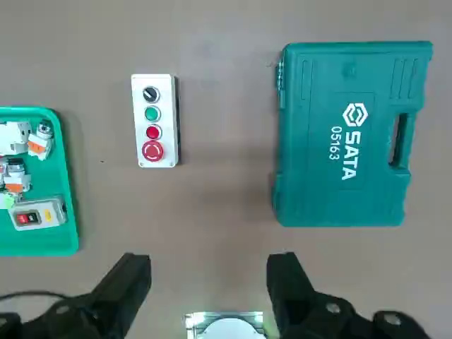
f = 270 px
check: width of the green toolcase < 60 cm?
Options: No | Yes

Yes

